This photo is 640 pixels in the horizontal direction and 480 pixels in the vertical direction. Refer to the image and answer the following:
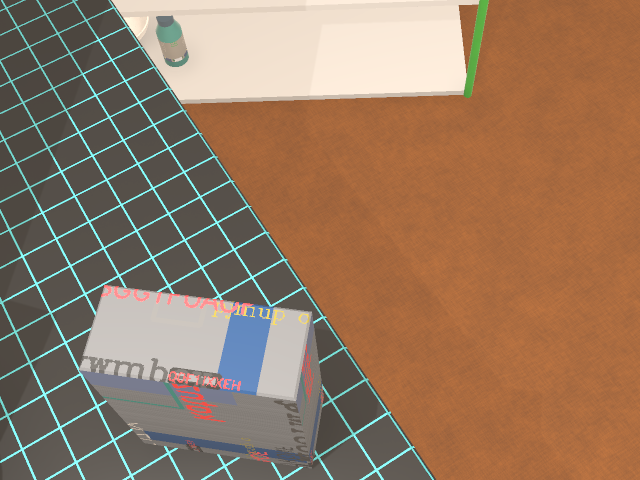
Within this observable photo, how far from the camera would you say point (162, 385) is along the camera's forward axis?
261 millimetres

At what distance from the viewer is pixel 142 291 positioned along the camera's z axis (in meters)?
0.27

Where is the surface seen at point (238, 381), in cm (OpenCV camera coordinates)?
(-2.5, 4.4, 25.6)

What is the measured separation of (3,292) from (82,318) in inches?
1.61

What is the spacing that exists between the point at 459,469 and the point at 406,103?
0.67 metres

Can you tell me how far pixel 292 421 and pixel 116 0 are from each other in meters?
1.20

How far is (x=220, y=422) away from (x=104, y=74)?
225mm

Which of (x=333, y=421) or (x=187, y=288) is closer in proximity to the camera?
(x=333, y=421)

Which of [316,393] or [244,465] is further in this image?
[244,465]

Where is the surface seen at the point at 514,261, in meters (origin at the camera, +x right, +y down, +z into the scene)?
(0.318, 0.035, 1.346)

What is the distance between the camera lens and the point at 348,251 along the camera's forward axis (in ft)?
4.49

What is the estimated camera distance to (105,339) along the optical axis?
0.26m

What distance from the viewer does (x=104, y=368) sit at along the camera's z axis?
0.852 ft

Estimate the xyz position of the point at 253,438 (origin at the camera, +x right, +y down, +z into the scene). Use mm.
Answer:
(-24, 73, 303)

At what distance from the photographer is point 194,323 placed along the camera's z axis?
0.872 ft

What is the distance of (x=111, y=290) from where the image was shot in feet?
0.90

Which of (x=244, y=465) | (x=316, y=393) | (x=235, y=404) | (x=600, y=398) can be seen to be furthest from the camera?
(x=600, y=398)

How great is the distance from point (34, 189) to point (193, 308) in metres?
0.17

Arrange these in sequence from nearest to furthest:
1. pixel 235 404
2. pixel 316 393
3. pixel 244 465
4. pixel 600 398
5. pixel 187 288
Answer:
pixel 235 404 → pixel 316 393 → pixel 244 465 → pixel 187 288 → pixel 600 398

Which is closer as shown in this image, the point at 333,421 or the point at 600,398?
the point at 333,421

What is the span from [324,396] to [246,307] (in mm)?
94

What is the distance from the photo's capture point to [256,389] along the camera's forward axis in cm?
25.4

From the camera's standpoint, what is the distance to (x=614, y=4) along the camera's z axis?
1600mm
